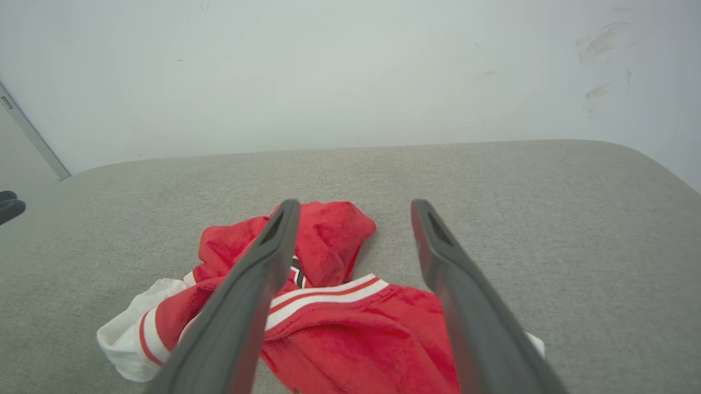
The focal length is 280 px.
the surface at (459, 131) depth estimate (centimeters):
61.6
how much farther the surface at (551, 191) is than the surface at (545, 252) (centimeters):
6.7
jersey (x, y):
(331, 229)
